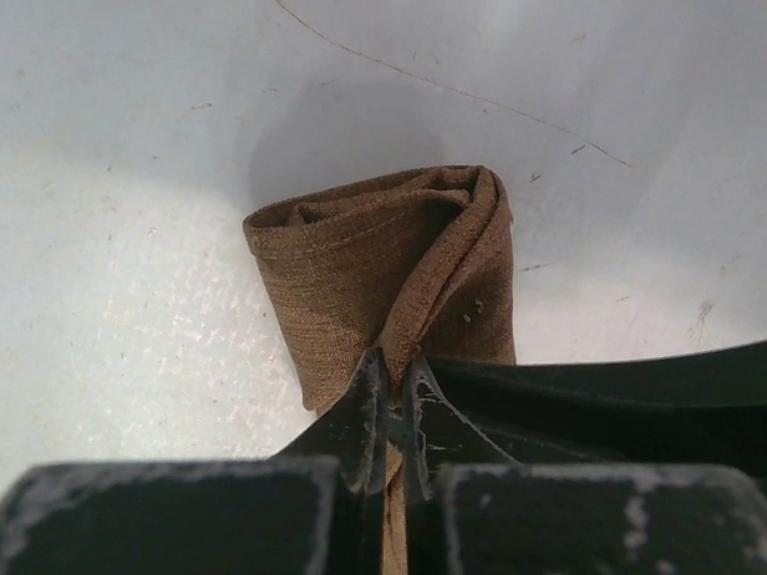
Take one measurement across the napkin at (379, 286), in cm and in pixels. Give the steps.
Actual size ≈ 7.3 cm
Endpoints: (276, 314), (510, 252)
Size in pixels = sqrt((510 - 276)^2 + (314 - 252)^2) = 242 px
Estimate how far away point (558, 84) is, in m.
0.177
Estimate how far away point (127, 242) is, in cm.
14.9
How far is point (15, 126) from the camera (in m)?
0.126
